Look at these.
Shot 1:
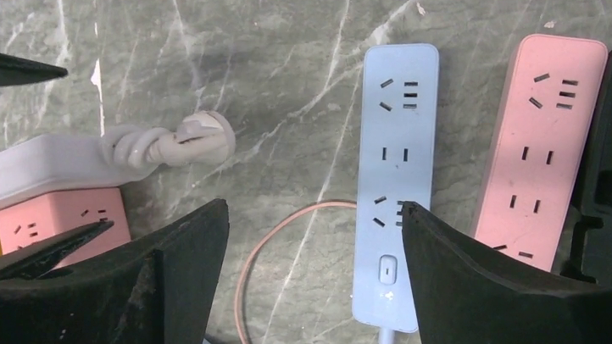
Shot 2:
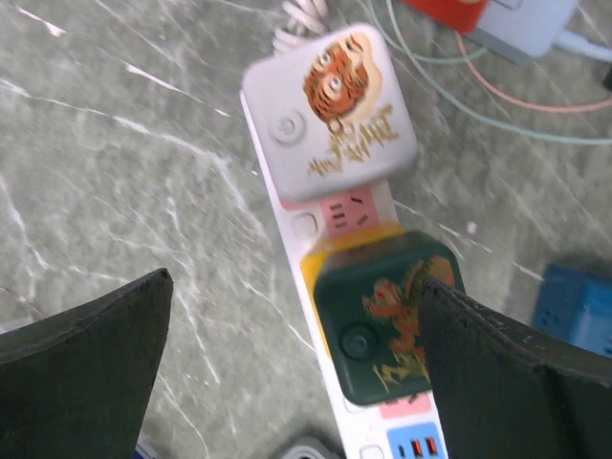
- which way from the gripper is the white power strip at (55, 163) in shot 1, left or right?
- left
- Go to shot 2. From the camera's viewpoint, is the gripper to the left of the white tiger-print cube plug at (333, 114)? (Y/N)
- Y
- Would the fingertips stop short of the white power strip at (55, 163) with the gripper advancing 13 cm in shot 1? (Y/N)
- N
